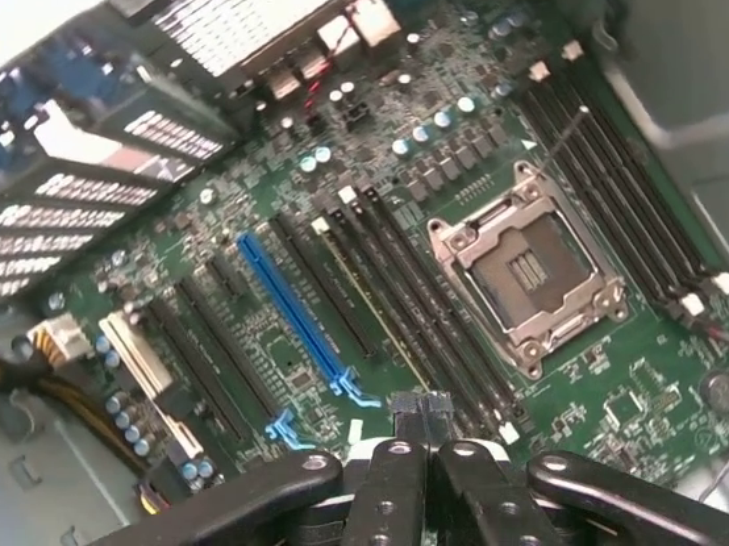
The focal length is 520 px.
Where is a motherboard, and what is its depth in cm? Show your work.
Location: (450, 217)
Edge pixels: (180, 468), (652, 155)
Apparent span = sqrt((652 - 180)^2 + (468 - 155)^2) = 566 px
True span: about 30.5 cm
Depth = focal length * true span / apparent span = 520 * 30.5 / 566 = 28.0 cm
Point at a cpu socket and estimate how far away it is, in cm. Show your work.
Location: (529, 266)
Edge pixels: (487, 206), (574, 336)
Apparent span = sqrt((574 - 487)^2 + (336 - 206)^2) = 156 px
True span: about 8.3 cm
Depth = focal length * true span / apparent span = 520 * 8.3 / 156 = 27.7 cm
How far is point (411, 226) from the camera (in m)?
0.28
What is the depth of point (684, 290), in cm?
26.9
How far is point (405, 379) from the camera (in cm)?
28.0
